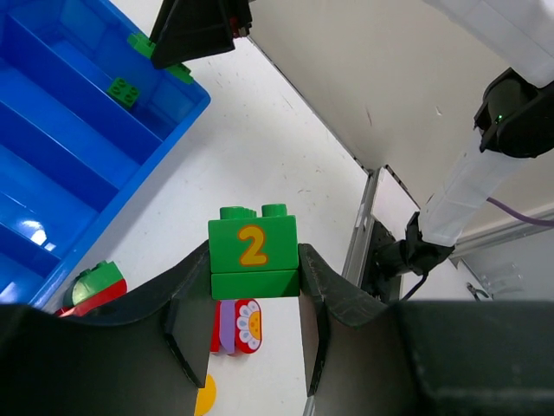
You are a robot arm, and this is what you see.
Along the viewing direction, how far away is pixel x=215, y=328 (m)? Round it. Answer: 0.36 m from the camera.
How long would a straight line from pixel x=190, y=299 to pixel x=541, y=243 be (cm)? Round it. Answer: roughly 107 cm
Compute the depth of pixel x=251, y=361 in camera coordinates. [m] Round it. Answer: 0.41 m, roughly.
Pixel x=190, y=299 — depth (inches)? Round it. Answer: I'd say 4 in.
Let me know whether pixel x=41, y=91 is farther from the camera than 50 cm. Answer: no
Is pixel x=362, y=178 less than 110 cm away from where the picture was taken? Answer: yes
